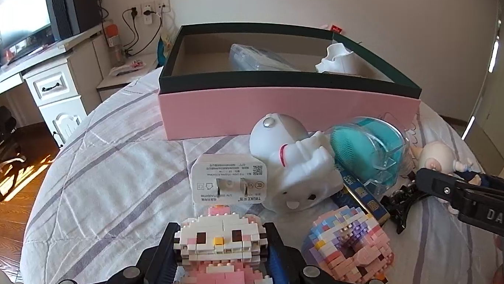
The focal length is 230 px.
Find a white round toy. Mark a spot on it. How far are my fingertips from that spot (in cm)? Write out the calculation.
Where the fingertips would meet: pixel (218, 229), depth: about 13.1 cm
White round toy: pixel (302, 176), depth: about 11.5 cm
Forward = object depth - fingertip depth = 11.5 - 13.1 = -1.6 cm
Right of the fingertips: about 4.5 cm
Down from the fingertips: about -3.1 cm
Total distance = sqrt(forward^2 + right^2 + down^2) = sqrt((-1.6)^2 + 4.5^2 + (-3.1)^2) = 5.7 cm
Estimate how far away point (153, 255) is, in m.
0.089
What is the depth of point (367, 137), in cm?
13.3
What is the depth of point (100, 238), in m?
0.127
